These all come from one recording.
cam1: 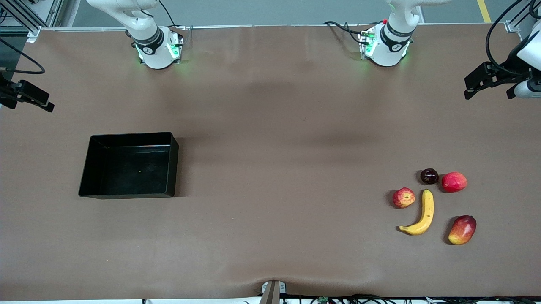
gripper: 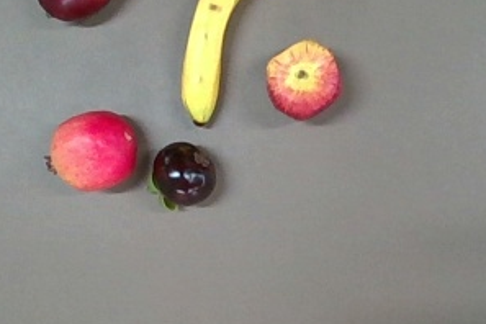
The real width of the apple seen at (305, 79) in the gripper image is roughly seven centimetres.
